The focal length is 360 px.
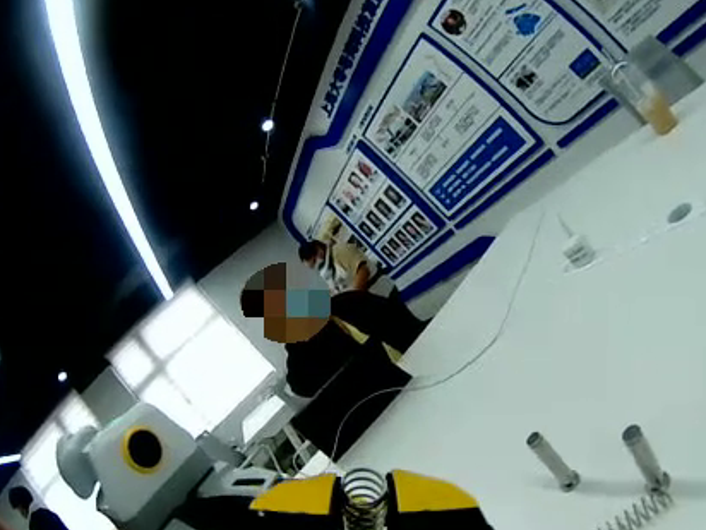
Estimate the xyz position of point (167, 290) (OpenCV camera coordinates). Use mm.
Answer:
(-2294, 267, 4021)

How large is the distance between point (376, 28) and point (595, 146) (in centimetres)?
168.9

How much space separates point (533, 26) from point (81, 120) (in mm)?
2430

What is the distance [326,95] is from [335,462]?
308.6 centimetres

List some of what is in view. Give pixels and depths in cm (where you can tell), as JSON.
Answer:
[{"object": "spring", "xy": [360, 501]}, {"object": "pins", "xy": [645, 455], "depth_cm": 12.0}]

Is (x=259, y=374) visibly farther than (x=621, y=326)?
Yes

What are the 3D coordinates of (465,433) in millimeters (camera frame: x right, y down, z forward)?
(128, 190, 365)

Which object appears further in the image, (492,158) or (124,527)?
(492,158)

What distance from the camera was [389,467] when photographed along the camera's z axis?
0.430 meters

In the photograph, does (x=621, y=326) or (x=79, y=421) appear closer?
(x=621, y=326)

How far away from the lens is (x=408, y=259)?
382.2 cm

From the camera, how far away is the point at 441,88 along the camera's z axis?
88.36 inches

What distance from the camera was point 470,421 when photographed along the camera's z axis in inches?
14.94

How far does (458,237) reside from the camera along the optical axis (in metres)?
3.118

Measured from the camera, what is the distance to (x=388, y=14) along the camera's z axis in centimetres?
207.5

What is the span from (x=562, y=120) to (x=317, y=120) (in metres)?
2.254

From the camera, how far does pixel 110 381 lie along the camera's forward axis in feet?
12.805

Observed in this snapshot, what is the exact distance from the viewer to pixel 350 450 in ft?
1.941
